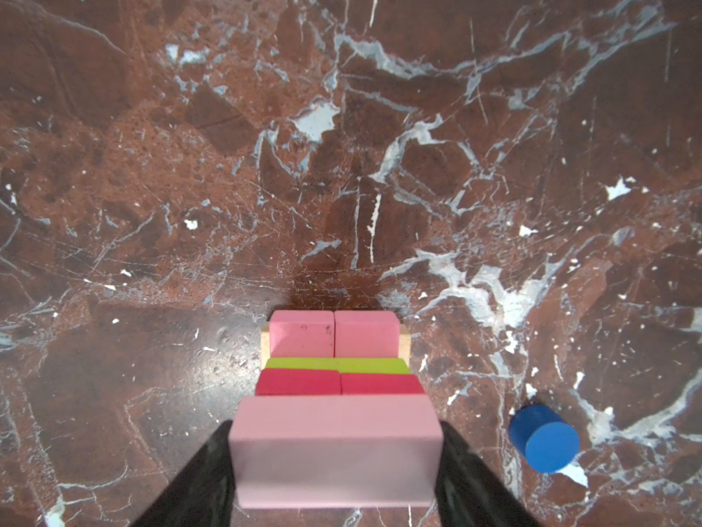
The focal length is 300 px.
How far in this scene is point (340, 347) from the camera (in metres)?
0.13

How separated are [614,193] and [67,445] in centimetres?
32.6

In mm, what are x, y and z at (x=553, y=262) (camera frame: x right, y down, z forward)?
(108, 0, 167)

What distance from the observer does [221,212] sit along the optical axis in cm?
14.5

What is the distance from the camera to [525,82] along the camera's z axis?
149 millimetres

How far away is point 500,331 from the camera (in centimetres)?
17.1

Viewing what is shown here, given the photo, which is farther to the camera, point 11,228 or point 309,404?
point 11,228

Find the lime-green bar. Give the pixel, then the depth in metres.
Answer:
(335, 365), 0.122 metres

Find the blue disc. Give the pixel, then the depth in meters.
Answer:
(543,438), 0.167 meters

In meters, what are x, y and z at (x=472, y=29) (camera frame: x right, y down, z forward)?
(0.056, -0.102, 0.143)

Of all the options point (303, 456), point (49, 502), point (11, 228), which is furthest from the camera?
point (49, 502)

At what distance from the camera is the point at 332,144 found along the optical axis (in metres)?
0.14

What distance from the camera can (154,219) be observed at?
0.14 metres

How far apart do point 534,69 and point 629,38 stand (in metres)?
0.05

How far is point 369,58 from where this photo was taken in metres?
0.14

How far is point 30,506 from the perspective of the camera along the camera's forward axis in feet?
0.53

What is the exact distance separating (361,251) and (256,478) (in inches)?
3.98

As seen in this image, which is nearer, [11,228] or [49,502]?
[11,228]

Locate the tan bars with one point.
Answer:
(406,344)

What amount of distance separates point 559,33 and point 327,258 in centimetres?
14.8

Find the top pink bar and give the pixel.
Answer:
[335, 451]
